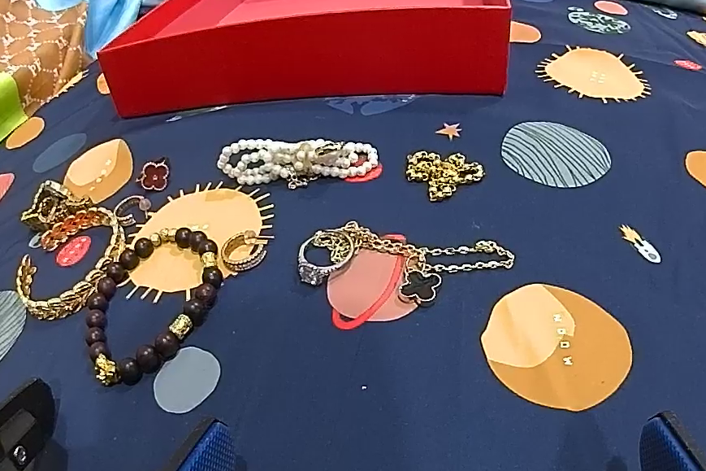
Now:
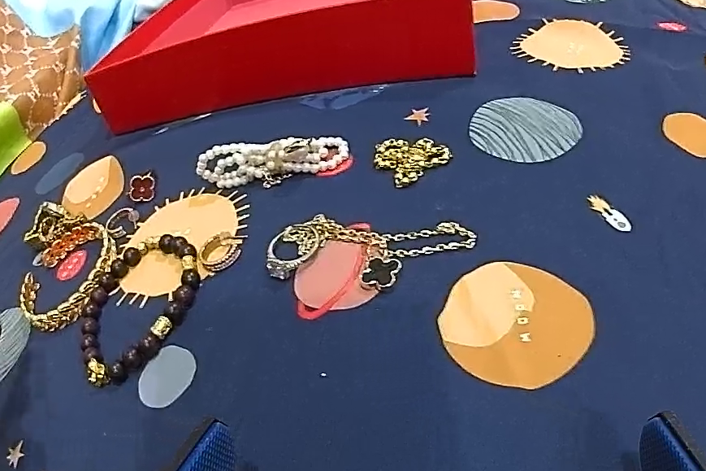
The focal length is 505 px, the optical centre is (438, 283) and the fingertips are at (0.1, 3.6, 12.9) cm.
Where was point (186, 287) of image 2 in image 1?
[207, 285]
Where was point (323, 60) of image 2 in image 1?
[349, 64]
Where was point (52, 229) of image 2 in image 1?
[53, 211]
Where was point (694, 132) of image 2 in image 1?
out of view
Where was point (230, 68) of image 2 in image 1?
[249, 62]
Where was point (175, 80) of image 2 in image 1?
[189, 68]
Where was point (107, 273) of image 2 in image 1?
[116, 263]
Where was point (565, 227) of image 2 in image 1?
[599, 254]
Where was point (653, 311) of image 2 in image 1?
[684, 341]
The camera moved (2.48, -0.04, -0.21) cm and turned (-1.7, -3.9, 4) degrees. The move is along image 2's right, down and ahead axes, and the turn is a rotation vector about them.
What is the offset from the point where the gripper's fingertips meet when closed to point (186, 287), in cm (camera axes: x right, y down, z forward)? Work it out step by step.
Same point in image 1: (207, 285)
Lens distortion: too large to triangulate
Depth by eye ≈ 17.4 cm
Right of the camera ≈ -9.5 cm
Down from the camera ≈ 0.1 cm
Offset = (right, down, depth) - fingertips = (-9.5, 0.1, 17.4) - (0.1, 3.6, 12.9) = (-9.6, -3.5, 4.5) cm
Is that point where the fingertips would close? no
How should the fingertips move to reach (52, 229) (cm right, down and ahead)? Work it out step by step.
Same point in image 1: (53, 211)
Lens distortion: too large to triangulate
Depth by eye ≈ 20.6 cm
Right of the camera ≈ -20.2 cm
Down from the camera ≈ -2.8 cm
Offset = (right, down, depth) - fingertips = (-20.2, -2.8, 20.6) - (0.1, 3.6, 12.9) = (-20.3, -6.4, 7.7) cm
Is that point where the fingertips would close? no
